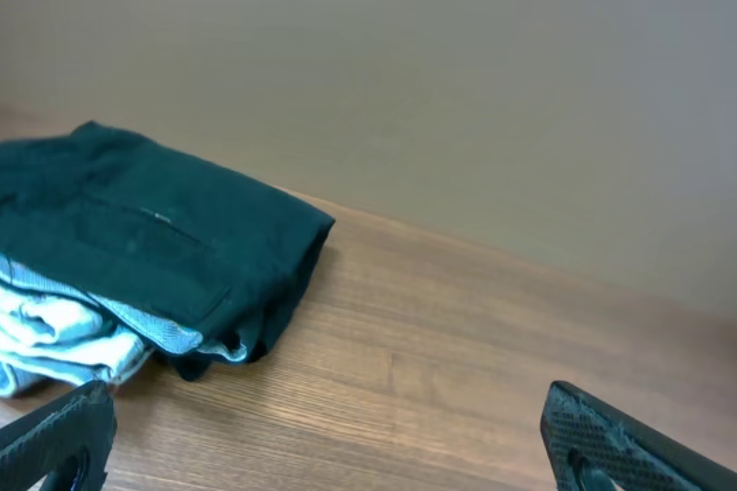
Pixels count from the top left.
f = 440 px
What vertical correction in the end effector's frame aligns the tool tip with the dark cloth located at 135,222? Move the gripper 5.5 cm down.
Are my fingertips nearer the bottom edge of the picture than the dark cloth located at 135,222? Yes.
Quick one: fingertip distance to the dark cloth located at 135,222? The gap is 27.5 cm.
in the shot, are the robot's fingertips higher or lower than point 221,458 The robot's fingertips are higher in the shot.
